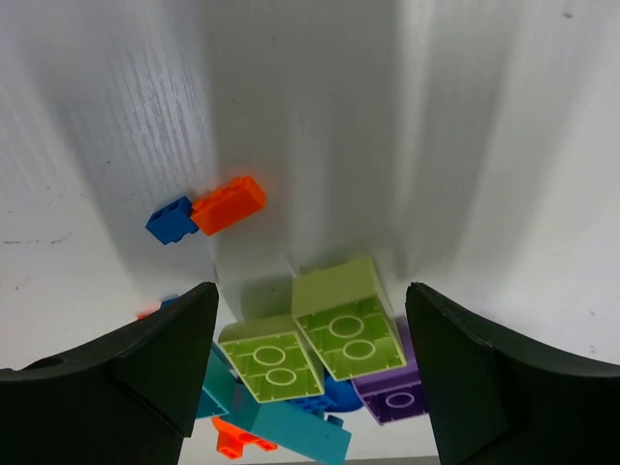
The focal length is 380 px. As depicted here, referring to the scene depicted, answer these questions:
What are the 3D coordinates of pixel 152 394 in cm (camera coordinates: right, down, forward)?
(-4.0, 3.8, 9.1)

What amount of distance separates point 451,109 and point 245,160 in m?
0.064

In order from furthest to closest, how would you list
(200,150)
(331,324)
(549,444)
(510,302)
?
(510,302) > (331,324) > (200,150) > (549,444)

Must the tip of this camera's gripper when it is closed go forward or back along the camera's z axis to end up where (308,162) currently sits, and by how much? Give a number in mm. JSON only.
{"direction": "back", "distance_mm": 27}

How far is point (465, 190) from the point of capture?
0.129 m

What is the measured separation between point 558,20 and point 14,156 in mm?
161

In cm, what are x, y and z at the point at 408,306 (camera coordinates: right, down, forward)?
(3.5, 2.7, 14.8)

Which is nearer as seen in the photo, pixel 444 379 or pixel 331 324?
pixel 444 379

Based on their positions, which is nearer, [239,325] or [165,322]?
[165,322]

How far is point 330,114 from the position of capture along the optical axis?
112 millimetres

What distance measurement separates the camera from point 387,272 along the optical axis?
0.153 metres

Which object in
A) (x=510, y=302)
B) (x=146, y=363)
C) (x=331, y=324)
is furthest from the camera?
(x=510, y=302)

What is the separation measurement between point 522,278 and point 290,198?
10.3 cm

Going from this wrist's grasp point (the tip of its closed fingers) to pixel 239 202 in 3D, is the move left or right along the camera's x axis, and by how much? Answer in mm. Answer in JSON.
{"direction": "left", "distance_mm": 22}

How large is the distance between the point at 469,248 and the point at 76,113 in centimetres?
13.9

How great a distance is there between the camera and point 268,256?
0.480 ft

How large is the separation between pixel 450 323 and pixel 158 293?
0.117 metres

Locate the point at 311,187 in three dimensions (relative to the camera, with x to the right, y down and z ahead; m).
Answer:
(-0.002, -0.017, 0.127)

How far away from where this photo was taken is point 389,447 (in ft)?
0.850

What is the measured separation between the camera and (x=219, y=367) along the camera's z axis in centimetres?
17.7

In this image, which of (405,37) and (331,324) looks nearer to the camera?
(405,37)

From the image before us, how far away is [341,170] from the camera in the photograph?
0.406ft

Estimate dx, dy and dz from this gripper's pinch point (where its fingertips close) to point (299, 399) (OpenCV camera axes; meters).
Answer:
(-0.005, 0.055, 0.030)

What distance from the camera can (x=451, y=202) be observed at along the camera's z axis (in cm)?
13.2

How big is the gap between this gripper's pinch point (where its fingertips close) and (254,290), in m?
0.025

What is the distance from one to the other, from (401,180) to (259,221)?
0.051 meters

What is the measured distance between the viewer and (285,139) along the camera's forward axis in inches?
4.59
